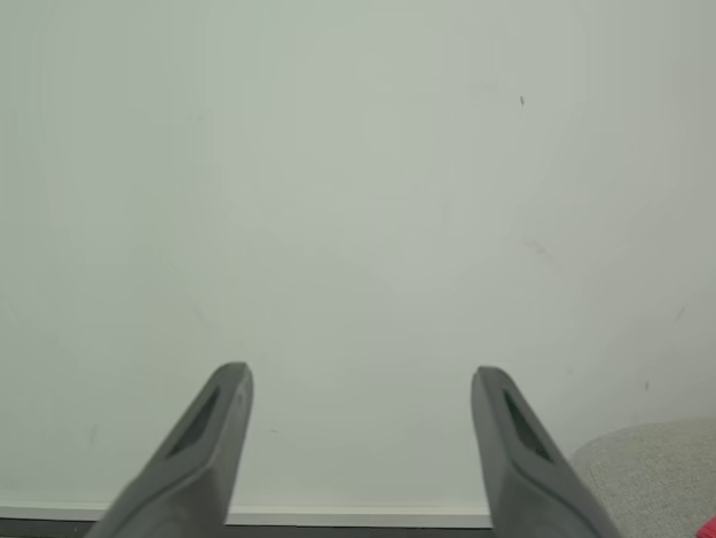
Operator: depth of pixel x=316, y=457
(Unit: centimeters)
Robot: approximately 75.0 centimeters
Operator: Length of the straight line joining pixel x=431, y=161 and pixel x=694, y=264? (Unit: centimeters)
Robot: approximately 31.4 centimeters
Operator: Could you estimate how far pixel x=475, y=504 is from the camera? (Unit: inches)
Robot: approximately 28.9 inches
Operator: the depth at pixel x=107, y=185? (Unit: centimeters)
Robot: approximately 69.7 centimeters
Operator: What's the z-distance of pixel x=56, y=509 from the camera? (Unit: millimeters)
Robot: approximately 839 millimeters
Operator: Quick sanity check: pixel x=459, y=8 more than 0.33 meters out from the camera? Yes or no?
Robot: yes
